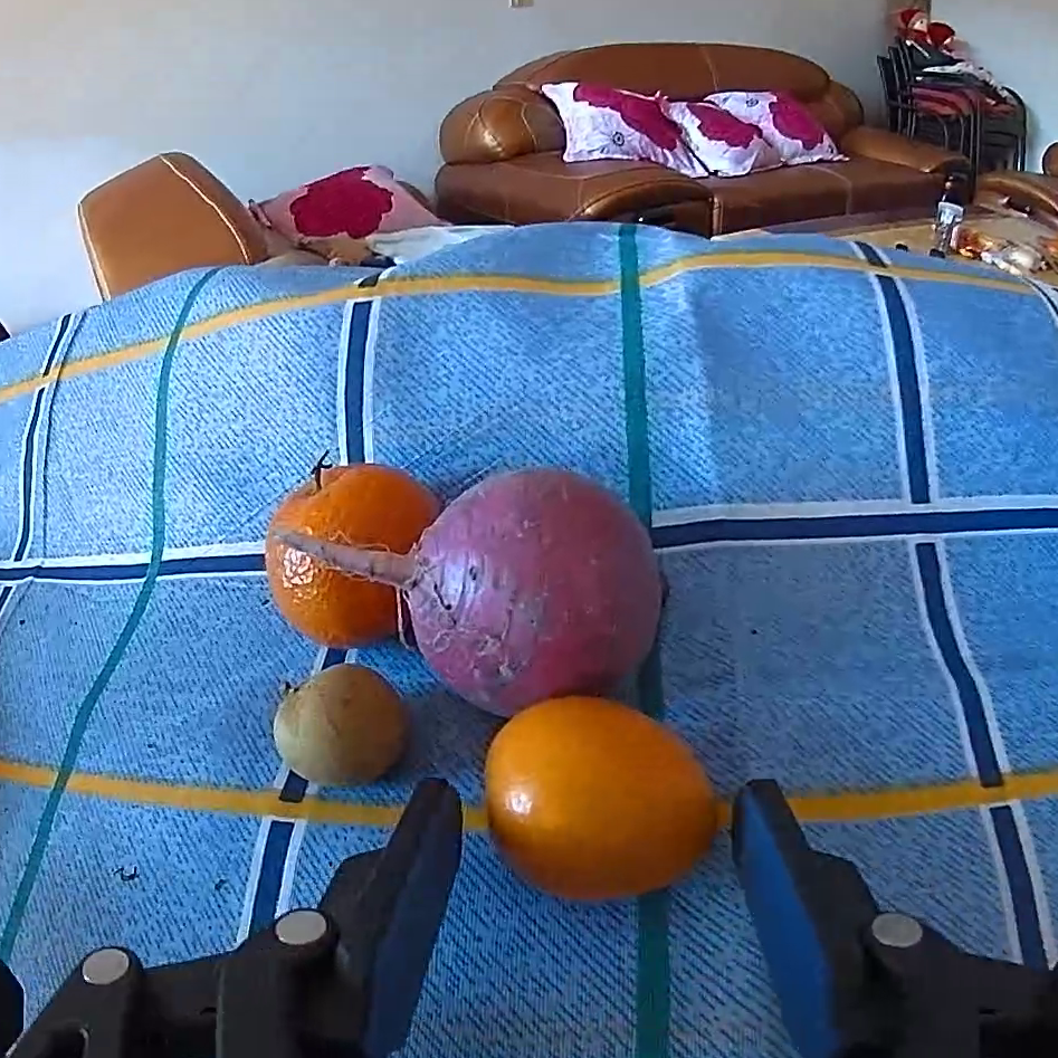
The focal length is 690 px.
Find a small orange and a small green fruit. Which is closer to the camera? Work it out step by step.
Small orange: pixel (599, 804), depth ≈ 10.4 cm
Small green fruit: pixel (339, 728), depth ≈ 12.8 cm
Comparison: 10.4 < 12.8
Closer to the camera: small orange
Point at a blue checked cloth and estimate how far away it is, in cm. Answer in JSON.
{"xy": [934, 537], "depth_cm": 16.9}
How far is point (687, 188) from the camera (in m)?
1.681
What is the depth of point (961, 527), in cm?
16.8
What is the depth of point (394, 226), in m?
1.511
